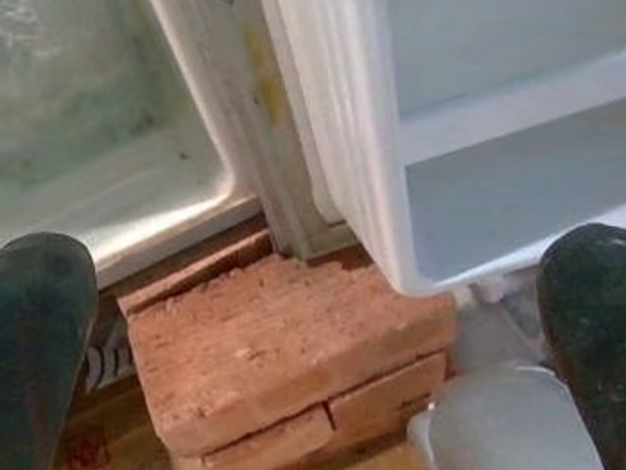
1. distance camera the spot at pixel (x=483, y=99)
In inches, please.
The depth is 10.8 inches.
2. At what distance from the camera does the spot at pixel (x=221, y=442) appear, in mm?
It's roughly 487 millimetres from the lens.
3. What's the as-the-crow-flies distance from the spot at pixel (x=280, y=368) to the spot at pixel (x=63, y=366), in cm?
Roughly 38.4 centimetres.
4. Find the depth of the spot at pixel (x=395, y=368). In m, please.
Somewhere near 0.508 metres.
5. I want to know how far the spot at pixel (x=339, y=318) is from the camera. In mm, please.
I'd estimate 473 millimetres.
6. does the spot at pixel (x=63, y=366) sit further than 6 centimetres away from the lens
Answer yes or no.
yes
